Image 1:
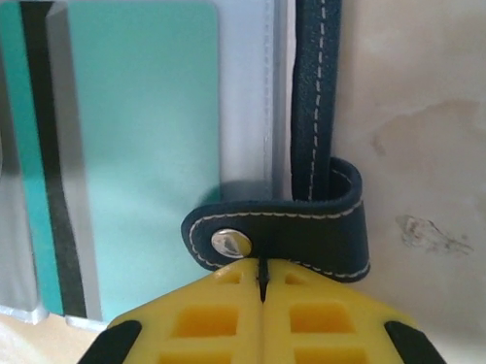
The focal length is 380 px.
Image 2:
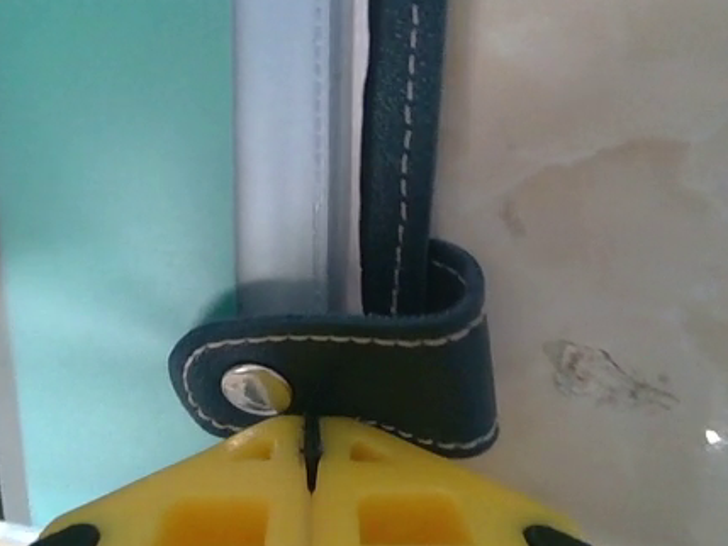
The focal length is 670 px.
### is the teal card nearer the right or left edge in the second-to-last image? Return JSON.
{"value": "left"}

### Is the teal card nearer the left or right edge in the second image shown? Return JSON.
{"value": "left"}

